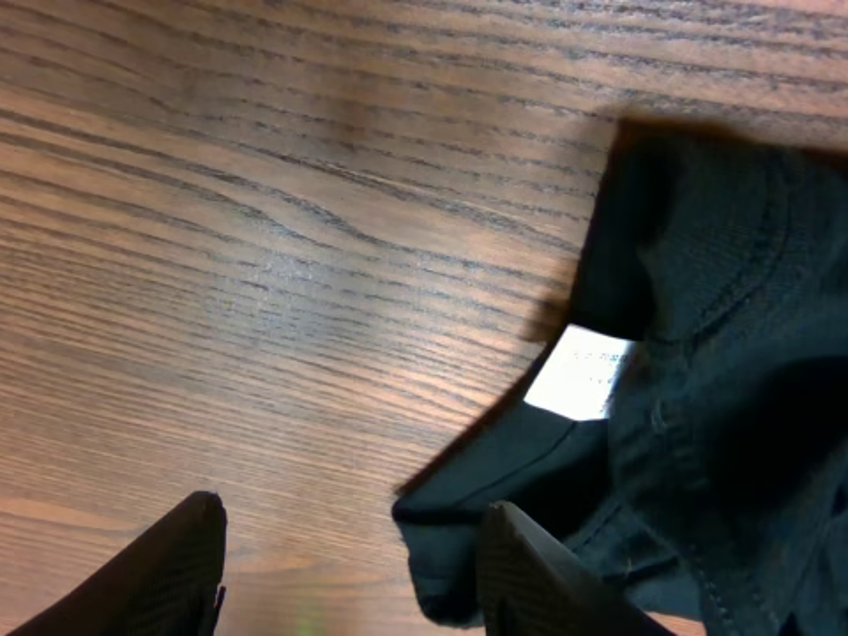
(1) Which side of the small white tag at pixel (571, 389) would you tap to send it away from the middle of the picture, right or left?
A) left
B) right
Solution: A
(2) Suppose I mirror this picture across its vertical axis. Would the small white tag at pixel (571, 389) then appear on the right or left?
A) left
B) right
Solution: A
